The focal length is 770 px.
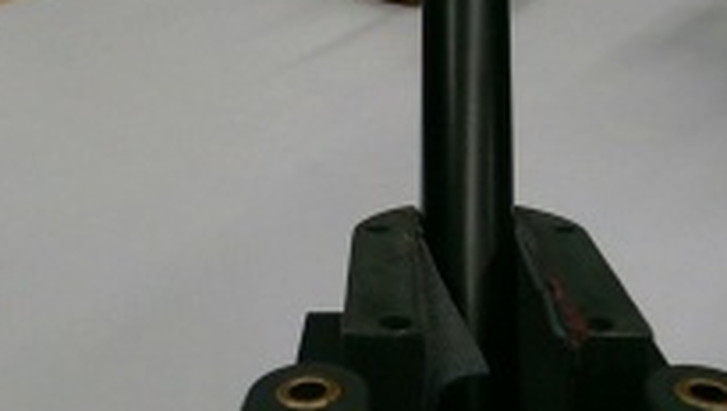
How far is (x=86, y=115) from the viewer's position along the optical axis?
312mm

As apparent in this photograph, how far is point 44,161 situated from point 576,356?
0.841 ft

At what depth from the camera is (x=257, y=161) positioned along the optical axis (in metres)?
0.276

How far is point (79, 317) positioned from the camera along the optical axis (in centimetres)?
21.4

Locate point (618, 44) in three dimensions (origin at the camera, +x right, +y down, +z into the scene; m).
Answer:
(0.114, -0.072, 0.344)

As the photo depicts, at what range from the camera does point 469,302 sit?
88 millimetres

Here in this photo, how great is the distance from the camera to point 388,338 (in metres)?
0.068

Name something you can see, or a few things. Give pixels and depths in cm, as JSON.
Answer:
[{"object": "brush handle", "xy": [469, 132], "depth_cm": 9.0}]

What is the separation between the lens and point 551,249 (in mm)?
83

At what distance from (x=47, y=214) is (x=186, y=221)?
1.87 inches

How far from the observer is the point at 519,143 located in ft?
0.916

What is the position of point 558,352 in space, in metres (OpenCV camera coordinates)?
(0.018, 0.013, 0.069)

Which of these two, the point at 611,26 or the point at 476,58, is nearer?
the point at 476,58

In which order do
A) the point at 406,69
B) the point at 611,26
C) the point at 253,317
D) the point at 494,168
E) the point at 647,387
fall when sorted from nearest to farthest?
1. the point at 647,387
2. the point at 494,168
3. the point at 253,317
4. the point at 406,69
5. the point at 611,26

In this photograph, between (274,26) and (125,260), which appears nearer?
(125,260)

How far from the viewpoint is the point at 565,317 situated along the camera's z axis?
7.0 centimetres

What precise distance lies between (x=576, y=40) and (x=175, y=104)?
0.584 ft

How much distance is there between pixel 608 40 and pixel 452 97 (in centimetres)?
28.1
